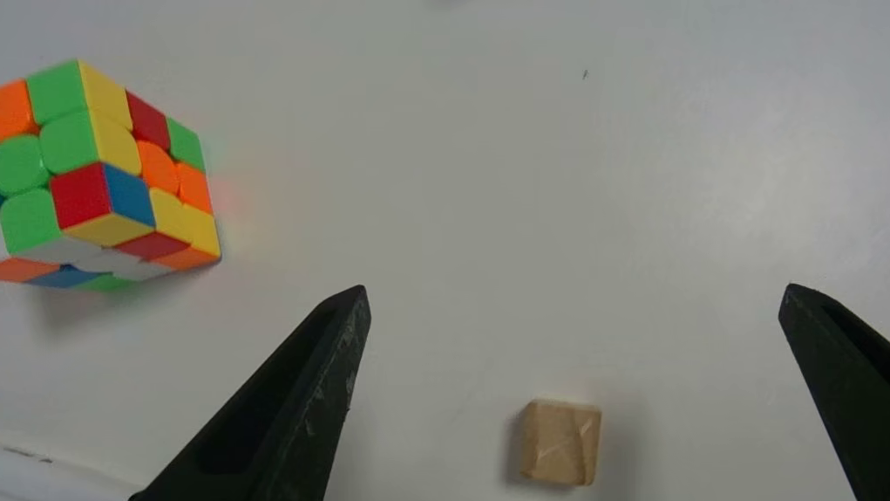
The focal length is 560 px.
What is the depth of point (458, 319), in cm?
22.4
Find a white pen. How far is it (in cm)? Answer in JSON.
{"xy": [28, 488], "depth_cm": 23.9}
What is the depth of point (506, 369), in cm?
22.0
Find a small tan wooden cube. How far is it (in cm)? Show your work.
Position in the image: (562, 442)
Edge pixels: (556, 485), (561, 401)
Size in pixels = √((561 - 556)² + (485 - 401)²) = 84 px
True size ≈ 2.9 cm
Depth = focal length · true size / size in pixels = 560 · 2.9 / 84 = 19.3 cm
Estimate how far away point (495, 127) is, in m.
0.23
